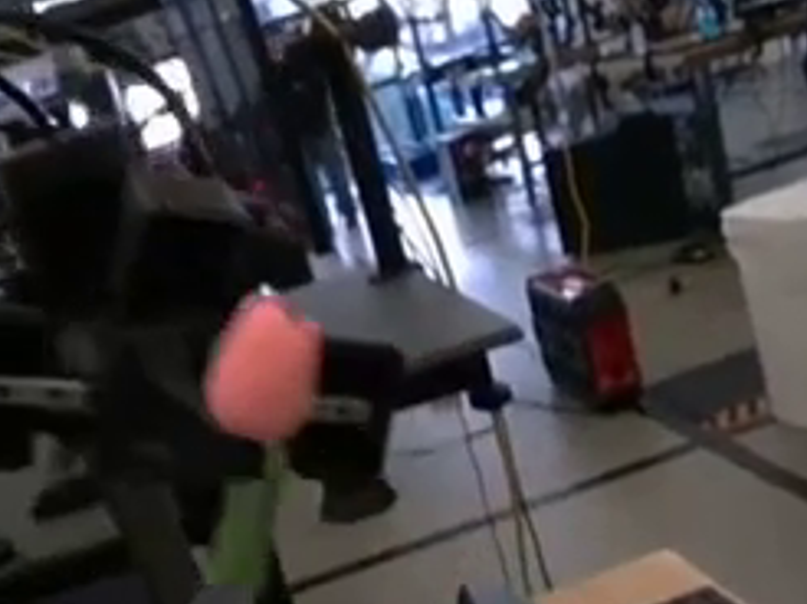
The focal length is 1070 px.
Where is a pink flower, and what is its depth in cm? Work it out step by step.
Location: (270, 346)
Endpoints: (251, 436), (278, 301)
Span in pixels = √((278 − 251)² + (436 − 301)²) = 138 px
Physical span ≈ 4.3 cm
Depth = focal length × physical span / span in pixels = 1070 × 4.3 / 138 = 33.3 cm
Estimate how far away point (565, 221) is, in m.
4.956
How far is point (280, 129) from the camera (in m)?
1.147
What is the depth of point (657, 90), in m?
4.845
